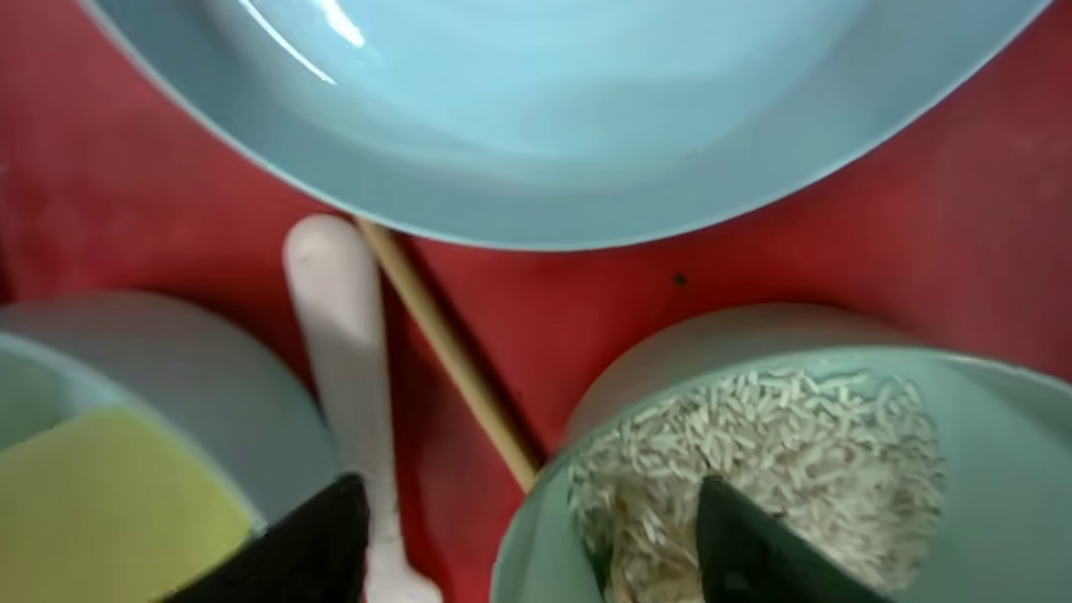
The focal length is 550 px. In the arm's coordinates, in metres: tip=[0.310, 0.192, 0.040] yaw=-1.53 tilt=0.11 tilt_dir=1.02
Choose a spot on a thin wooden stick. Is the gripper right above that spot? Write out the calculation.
Thin wooden stick: pixel (448, 349)
Where the gripper would land: (549, 369)
Offset right in the image ≈ -0.026 m
Offset up in the image ≈ 0.007 m
Image right, in the arm's axes = (cos(yaw), sin(yaw)) = (cos(-1.53), sin(-1.53)) = (0.041, -0.999)
Image up, in the arm's axes = (-sin(yaw), cos(yaw)) = (0.999, 0.041)
Move = offset right · image right + offset up · image up = -0.026 · (0.041, -0.999) + 0.007 · (0.999, 0.041) = (0.006, 0.026) m
Target = tip + move = (0.310, 0.192) + (0.006, 0.026) = (0.316, 0.218) m
Length of the move = √(0.006² + 0.026²) = 0.027 m
Lined up (within 0.02 m)? 0.027 ≥ 0.02, so no
